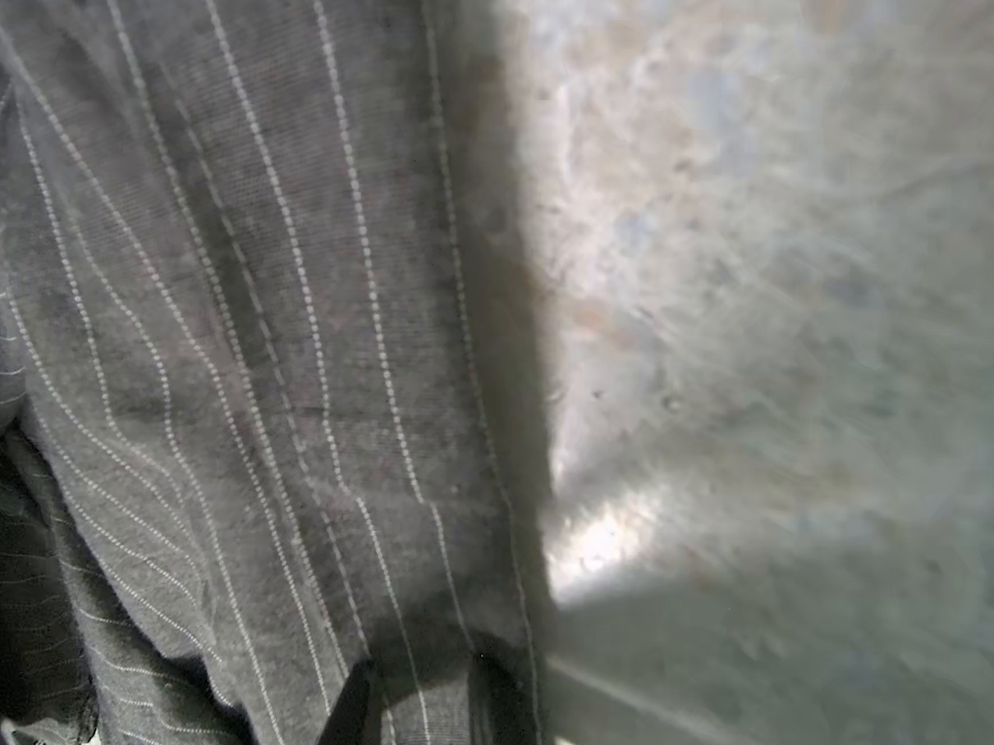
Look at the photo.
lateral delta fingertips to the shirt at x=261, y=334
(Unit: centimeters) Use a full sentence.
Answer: With respect to the gripper tips, the lateral displacement of the shirt at x=261, y=334 is 2.2 cm left.
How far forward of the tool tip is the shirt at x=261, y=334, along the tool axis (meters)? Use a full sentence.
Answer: The along-axis distance from the fingertips to the shirt at x=261, y=334 works out to 0.014 m.
